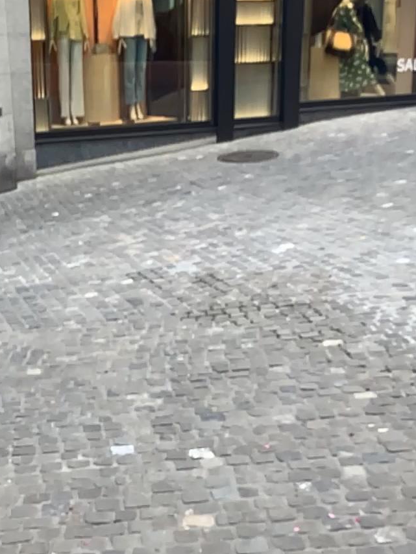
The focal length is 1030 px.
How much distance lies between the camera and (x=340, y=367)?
4912 millimetres

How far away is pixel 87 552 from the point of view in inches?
128

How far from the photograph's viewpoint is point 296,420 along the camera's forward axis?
14.1 ft

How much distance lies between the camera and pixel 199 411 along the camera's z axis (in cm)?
447

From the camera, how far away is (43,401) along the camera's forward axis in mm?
4667
